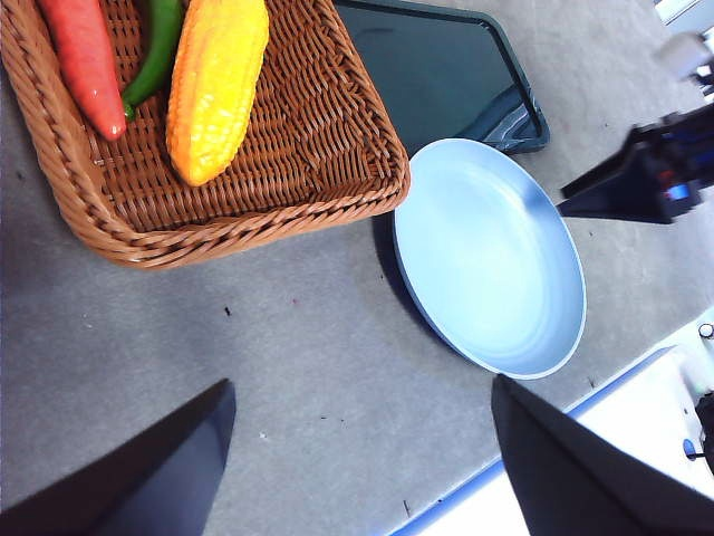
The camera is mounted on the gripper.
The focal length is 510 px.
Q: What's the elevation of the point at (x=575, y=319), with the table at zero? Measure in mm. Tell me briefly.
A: The point at (x=575, y=319) is 16 millimeters above the table.
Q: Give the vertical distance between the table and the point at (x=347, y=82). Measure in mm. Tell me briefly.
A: Relative to the table, the height of the point at (x=347, y=82) is 57 millimeters.
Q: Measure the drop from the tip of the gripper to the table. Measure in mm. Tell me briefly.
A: To bring its tips level with the table, the hand must descend 174 millimeters.
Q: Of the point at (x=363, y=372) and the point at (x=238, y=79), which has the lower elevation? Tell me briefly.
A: Of the point at (x=363, y=372) and the point at (x=238, y=79), the point at (x=363, y=372) is lower.
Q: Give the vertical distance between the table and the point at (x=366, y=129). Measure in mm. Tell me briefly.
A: Relative to the table, the height of the point at (x=366, y=129) is 56 millimeters.
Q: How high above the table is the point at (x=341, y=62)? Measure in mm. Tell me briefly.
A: Measured up from the table, the point at (x=341, y=62) is at 58 millimeters.
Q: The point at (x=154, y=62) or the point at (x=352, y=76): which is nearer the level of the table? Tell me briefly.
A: The one that's lower is the point at (x=154, y=62).
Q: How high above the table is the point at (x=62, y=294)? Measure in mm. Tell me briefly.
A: Measured up from the table, the point at (x=62, y=294) is at 0 millimeters.
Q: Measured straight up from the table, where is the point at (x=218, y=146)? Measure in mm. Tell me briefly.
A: The point at (x=218, y=146) is 50 millimeters above the table.
